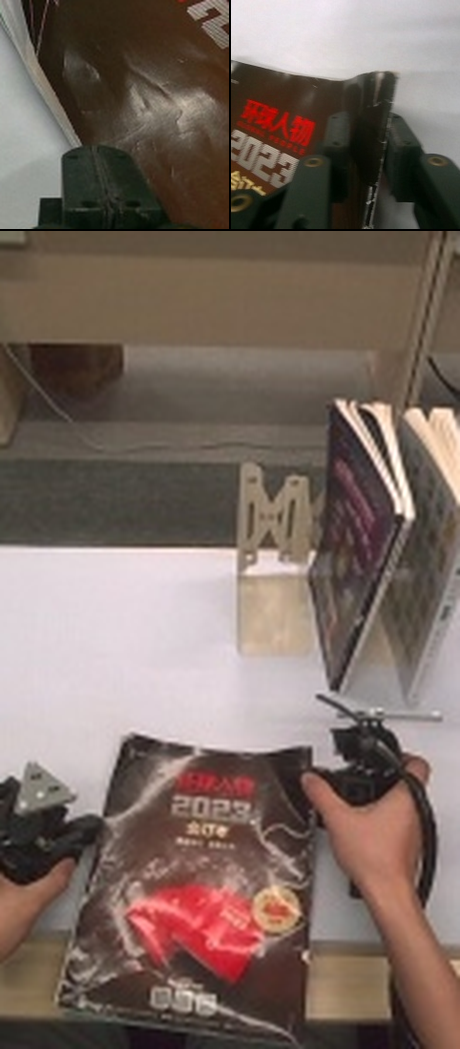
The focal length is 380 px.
Between the spot at x=227, y=222 and the spot at x=214, y=104, the one that comes first in depth is the spot at x=227, y=222.
Checking the spot at x=160, y=117 against the spot at x=66, y=4, the farther from the camera turns out to be the spot at x=66, y=4.
The camera sees the spot at x=113, y=186 at a depth of eight centimetres.
